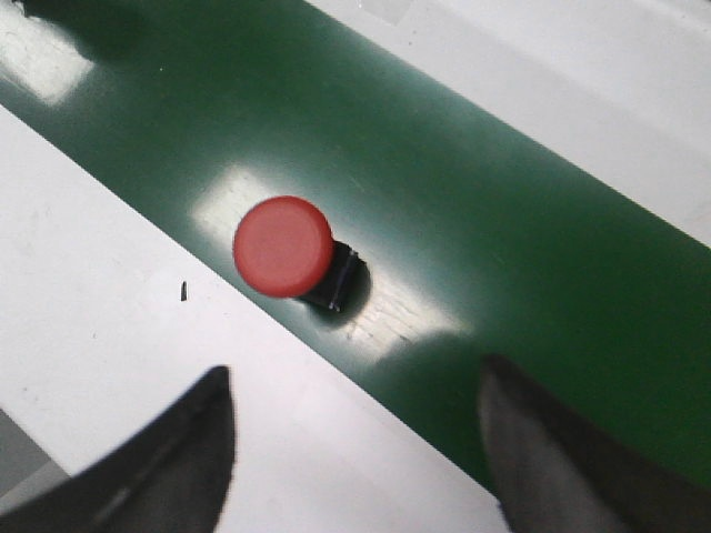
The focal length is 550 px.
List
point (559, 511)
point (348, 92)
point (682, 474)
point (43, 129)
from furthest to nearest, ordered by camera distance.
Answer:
point (43, 129) → point (348, 92) → point (682, 474) → point (559, 511)

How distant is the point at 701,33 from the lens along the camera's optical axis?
341 millimetres

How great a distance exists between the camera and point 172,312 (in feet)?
1.177

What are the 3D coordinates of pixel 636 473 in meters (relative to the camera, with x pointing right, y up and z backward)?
(0.037, -0.028, -0.071)

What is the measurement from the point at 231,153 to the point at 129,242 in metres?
0.124

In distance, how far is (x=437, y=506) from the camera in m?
0.314

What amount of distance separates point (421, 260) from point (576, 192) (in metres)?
0.080

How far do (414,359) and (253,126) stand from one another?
15.0 cm

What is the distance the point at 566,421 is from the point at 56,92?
334 mm

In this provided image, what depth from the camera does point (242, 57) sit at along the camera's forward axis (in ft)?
1.013

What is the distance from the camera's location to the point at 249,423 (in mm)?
336

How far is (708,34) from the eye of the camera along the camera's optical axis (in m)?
0.340

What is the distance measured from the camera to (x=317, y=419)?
332 millimetres

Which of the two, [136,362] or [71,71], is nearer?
[71,71]

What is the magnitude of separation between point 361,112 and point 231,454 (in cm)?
21.2

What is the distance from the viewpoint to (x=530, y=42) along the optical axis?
35.6 cm

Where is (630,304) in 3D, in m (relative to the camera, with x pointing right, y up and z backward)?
(0.126, -0.023, -0.250)

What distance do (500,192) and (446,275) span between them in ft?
0.160

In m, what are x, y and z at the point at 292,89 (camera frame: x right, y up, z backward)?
(-0.032, 0.090, -0.300)

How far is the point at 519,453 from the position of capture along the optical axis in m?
0.096

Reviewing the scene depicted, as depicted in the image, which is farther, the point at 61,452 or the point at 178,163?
the point at 61,452

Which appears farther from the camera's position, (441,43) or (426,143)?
(441,43)

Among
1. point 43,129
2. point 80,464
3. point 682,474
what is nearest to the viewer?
point 682,474
